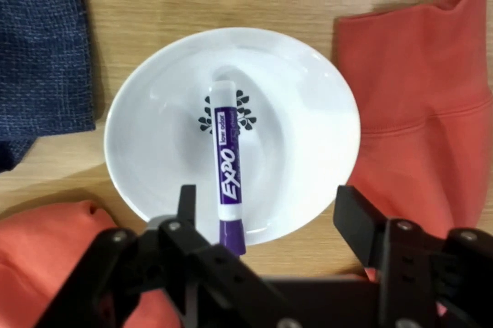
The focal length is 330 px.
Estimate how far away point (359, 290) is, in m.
0.092
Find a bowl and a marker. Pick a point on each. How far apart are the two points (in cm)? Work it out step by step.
Bowl: pixel (315, 123), depth ≈ 21.2 cm
Marker: pixel (228, 155), depth ≈ 22.0 cm
Gap in the image plane ≈ 5.8 cm
Depth gap = 22.0 - 21.2 = 0.8 cm
Distance = √(gap in the image plane² + depth gap²) = √(5.8² + 0.8²) = 5.9 cm
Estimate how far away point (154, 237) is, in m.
0.121
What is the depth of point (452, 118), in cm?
23.2
